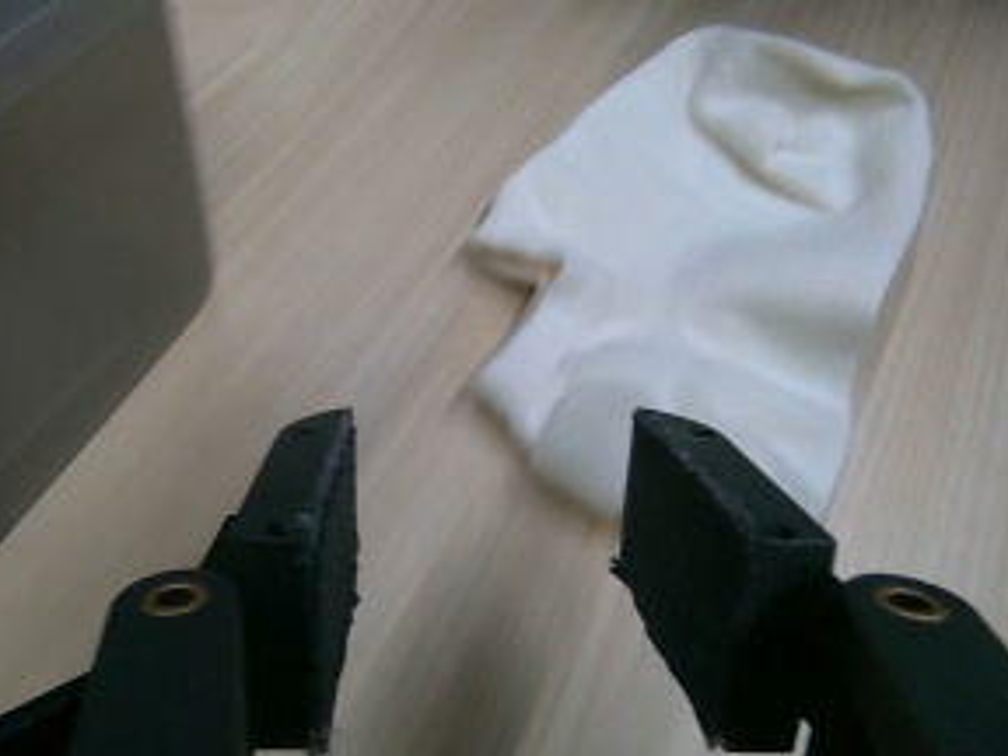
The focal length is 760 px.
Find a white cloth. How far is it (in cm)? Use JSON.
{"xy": [708, 218], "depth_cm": 18.6}
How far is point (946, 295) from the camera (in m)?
0.18
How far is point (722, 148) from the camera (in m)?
0.20
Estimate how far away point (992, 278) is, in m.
0.18
